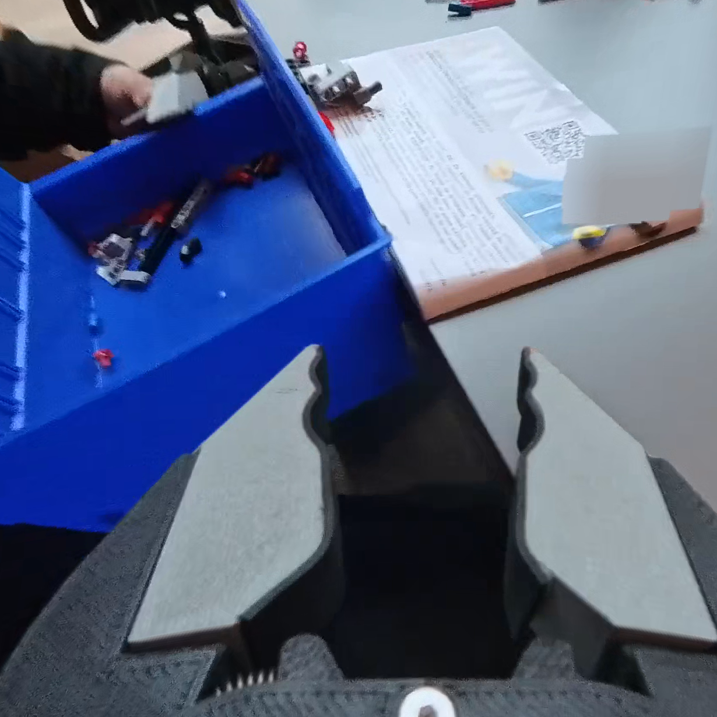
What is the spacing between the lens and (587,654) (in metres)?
0.058

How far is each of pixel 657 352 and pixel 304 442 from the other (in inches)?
5.30

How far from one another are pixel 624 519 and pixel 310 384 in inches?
2.90

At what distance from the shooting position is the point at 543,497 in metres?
0.077

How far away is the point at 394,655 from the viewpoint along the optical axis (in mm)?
188

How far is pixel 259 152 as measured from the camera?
1.327 ft

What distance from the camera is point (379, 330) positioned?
0.208 m

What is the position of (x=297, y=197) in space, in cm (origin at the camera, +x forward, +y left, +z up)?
(36.8, 4.1, 11.7)

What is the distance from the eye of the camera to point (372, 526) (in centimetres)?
21.7

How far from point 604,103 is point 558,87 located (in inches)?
1.07

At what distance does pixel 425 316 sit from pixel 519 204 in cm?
7.2

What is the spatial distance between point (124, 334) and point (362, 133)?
8.16 inches

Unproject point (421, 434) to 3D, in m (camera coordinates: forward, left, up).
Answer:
(0.218, -0.031, -0.037)

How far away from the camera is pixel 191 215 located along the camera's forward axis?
395 millimetres

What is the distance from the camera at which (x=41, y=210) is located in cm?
38.7

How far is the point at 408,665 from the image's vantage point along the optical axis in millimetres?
183

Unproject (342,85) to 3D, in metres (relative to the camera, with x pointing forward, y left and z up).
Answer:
(0.259, 0.005, 0.139)
